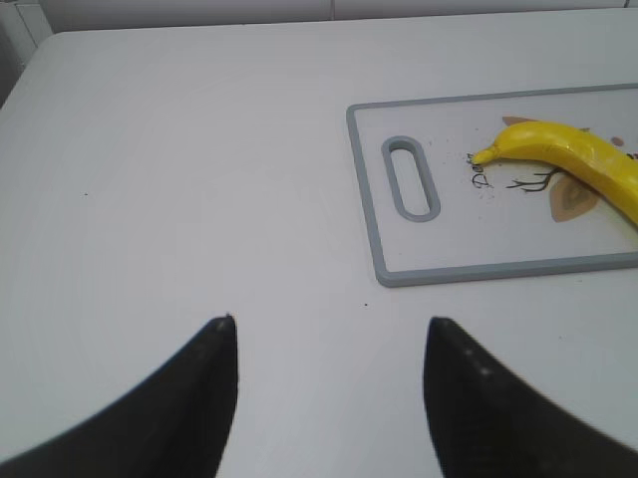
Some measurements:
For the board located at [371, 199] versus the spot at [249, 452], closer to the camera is the spot at [249, 452].
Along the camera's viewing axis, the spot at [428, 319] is 37.1 centimetres out.
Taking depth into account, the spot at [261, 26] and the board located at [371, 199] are 34.3 centimetres apart.
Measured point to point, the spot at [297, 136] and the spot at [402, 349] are 25.1 centimetres apart.
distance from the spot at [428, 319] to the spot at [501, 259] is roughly 8.2 centimetres
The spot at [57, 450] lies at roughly 6.6 centimetres from the camera.
